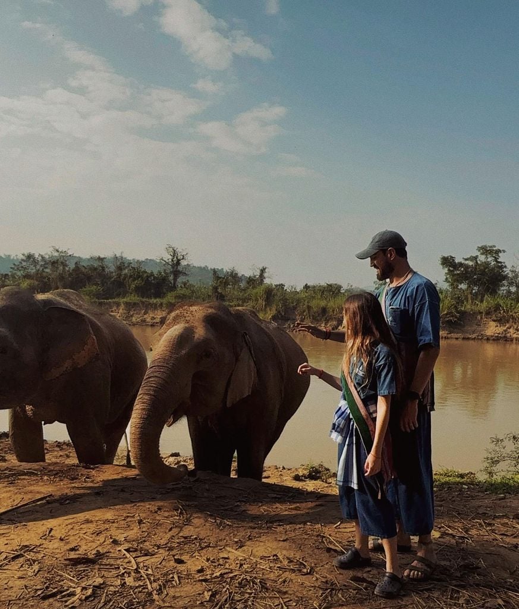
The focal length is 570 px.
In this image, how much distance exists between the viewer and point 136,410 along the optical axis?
4.71 metres

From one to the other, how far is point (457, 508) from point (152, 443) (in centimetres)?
273

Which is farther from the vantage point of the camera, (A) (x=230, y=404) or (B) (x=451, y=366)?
(B) (x=451, y=366)

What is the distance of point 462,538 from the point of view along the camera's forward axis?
4180 mm

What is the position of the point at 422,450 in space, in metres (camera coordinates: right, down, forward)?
(1.04, 0.93, 3.60)

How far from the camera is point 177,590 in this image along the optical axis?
3.29 meters

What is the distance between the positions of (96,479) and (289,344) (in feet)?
10.7

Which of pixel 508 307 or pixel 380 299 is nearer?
pixel 380 299

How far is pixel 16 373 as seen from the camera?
562 centimetres

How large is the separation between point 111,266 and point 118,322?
60.2m

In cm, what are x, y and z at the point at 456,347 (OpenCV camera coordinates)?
(993, 214, 2858)

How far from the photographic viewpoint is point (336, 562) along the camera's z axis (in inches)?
141

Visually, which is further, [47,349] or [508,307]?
[508,307]

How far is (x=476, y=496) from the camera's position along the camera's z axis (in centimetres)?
563

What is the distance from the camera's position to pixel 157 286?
45688 mm

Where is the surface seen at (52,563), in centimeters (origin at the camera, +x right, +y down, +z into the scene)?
(-134, 167, 366)

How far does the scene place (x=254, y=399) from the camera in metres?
6.09

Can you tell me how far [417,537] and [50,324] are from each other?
163 inches

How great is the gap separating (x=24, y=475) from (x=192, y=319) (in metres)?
2.42

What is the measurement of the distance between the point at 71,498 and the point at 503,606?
3550 millimetres

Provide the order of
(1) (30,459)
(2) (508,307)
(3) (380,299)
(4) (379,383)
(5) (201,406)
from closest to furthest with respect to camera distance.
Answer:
(4) (379,383) < (3) (380,299) < (5) (201,406) < (1) (30,459) < (2) (508,307)

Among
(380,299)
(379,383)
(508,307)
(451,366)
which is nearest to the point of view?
(379,383)

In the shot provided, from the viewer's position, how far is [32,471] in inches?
236
